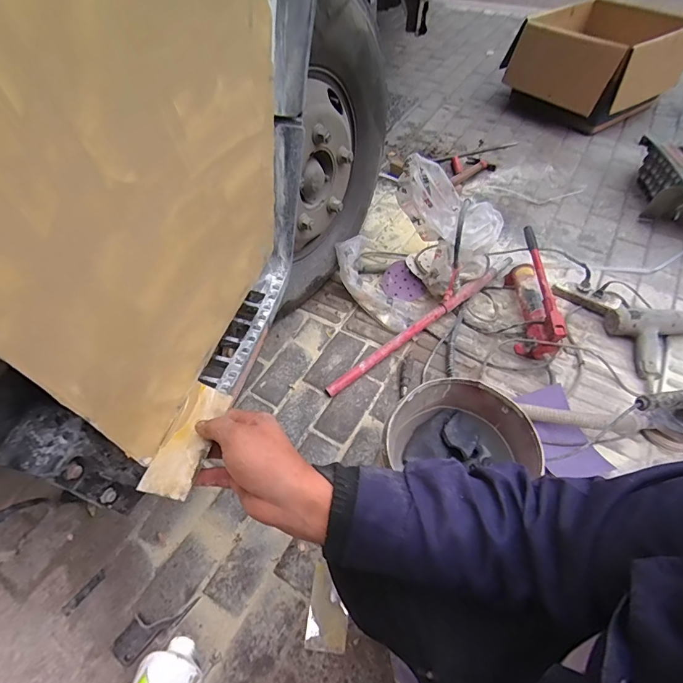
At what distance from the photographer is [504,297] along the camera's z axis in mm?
1180

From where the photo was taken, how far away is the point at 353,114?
1.00m

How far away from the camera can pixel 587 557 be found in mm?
293

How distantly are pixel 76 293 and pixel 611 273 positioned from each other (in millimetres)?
1370

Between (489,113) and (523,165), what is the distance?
407mm

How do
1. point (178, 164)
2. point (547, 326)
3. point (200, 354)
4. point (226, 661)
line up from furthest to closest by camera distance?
point (547, 326) > point (226, 661) > point (200, 354) > point (178, 164)

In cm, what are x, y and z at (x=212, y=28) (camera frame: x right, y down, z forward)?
(-12.2, -29.6, 37.2)

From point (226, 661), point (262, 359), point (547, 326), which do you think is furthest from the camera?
point (262, 359)

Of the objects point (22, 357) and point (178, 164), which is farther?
point (178, 164)

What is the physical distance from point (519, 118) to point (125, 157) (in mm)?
2096

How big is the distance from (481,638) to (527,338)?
77.8cm

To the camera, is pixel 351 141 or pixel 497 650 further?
pixel 351 141

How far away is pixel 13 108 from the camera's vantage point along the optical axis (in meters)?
0.22

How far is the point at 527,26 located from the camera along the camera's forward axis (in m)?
1.83

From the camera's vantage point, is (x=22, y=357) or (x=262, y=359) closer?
(x=22, y=357)

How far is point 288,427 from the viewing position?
0.97 m

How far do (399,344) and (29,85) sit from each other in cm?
90.5

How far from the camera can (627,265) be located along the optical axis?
1.21 meters

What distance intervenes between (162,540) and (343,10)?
1.16 m

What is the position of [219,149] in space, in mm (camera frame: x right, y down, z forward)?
(-130, -205, 420)

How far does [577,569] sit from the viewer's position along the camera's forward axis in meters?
0.30

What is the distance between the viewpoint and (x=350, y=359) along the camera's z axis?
3.516ft

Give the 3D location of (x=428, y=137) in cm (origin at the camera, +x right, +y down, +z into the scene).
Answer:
(39.7, -92.8, 179.1)
